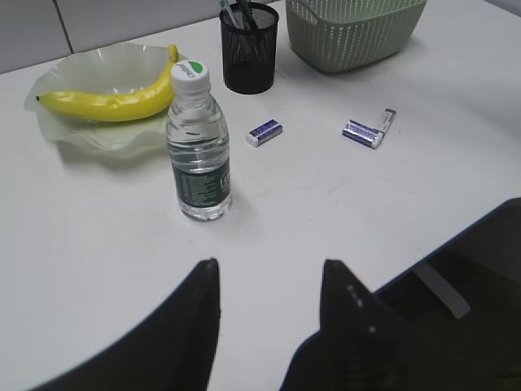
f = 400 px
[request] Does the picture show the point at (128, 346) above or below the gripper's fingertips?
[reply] Below.
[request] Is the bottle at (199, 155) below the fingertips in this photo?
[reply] No.
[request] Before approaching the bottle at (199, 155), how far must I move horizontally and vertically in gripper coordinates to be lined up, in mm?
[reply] Left by 61 mm; down by 34 mm.
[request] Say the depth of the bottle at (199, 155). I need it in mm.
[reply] Roughly 366 mm.
